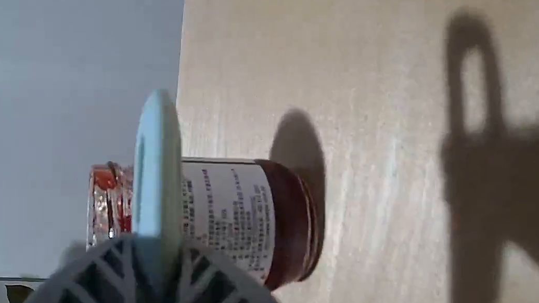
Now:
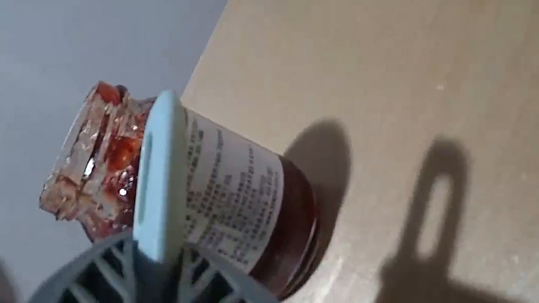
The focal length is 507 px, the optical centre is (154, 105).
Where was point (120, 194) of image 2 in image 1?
hidden
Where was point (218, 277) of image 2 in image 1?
on the gripper
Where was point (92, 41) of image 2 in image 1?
[84, 17]
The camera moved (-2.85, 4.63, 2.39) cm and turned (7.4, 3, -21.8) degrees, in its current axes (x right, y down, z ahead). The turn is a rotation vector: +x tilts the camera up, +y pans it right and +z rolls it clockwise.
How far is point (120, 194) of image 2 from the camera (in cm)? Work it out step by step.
Same point in image 1: hidden, so can't triangulate
Depth by eye ≈ 15.7 cm
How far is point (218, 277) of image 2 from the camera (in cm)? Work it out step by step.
Same point in image 1: it moves with the camera, so can't triangulate
Depth by eye ≈ 9.7 cm
